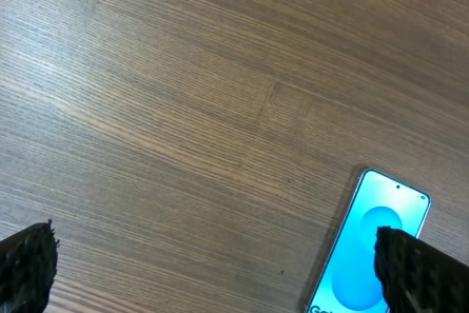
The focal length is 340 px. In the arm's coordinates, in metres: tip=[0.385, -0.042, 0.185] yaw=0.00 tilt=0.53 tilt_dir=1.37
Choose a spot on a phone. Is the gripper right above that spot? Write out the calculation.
Phone: pixel (388, 203)
Spot straight below the gripper: (193, 177)
Gap right in the picture ≈ 0.175 m
Gap up in the picture ≈ -0.023 m
Picture right, in the arm's axes = (cos(yaw), sin(yaw)) = (cos(0.00), sin(0.00)) = (1.000, 0.000)
Picture up, in the arm's axes = (-sin(yaw), cos(yaw)) = (0.000, 1.000)
Move = gap right * picture right + gap up * picture up = 0.175 * (1.000, 0.000) + (-0.023) * (0.000, 1.000) = (0.175, -0.023) m
New position = tip + move = (0.385, -0.042) + (0.175, -0.023) = (0.560, -0.065) m
Distance to move = sqrt(0.175^2 + (-0.023)^2) = 0.177 m
Lined up (within 0.02 m)? 0.177 >= 0.02, so no
